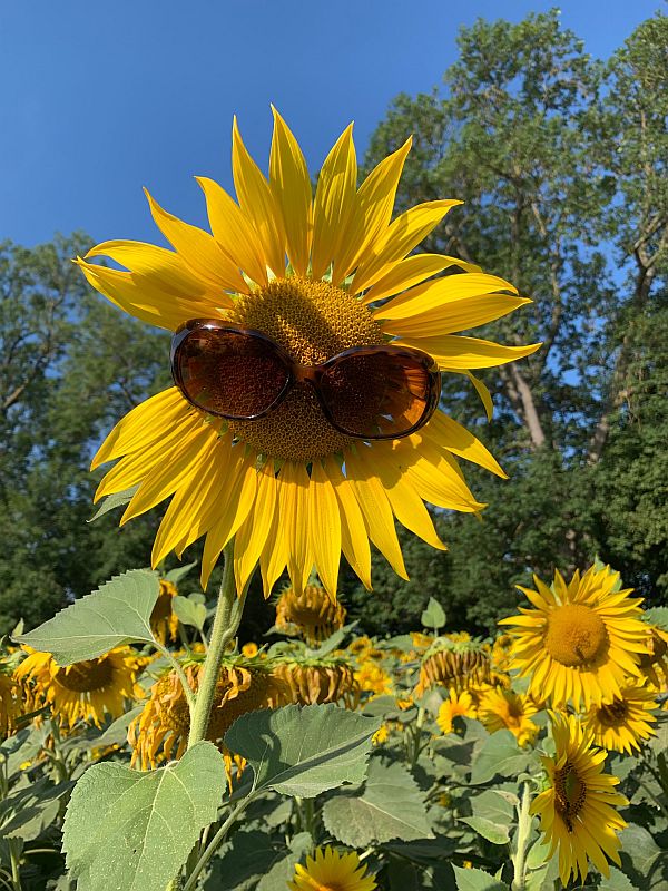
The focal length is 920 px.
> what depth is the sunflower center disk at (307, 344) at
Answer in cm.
roughly 49.6 centimetres
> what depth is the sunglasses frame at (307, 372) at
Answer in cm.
roughly 49.0 centimetres
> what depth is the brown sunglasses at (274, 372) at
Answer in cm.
roughly 48.6 centimetres
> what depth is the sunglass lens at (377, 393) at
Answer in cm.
roughly 50.5 centimetres
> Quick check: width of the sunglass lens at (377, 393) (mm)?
roughly 61 millimetres
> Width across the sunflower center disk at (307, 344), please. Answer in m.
roughly 0.099 metres
